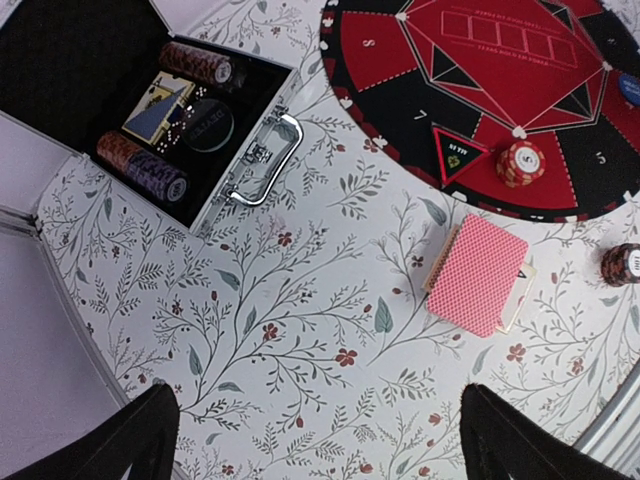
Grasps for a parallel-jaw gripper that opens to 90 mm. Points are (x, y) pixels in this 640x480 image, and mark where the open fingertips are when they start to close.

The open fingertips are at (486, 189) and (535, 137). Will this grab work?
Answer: Yes

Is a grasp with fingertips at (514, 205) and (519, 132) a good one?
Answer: Yes

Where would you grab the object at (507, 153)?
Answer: [[494, 144], [538, 191]]

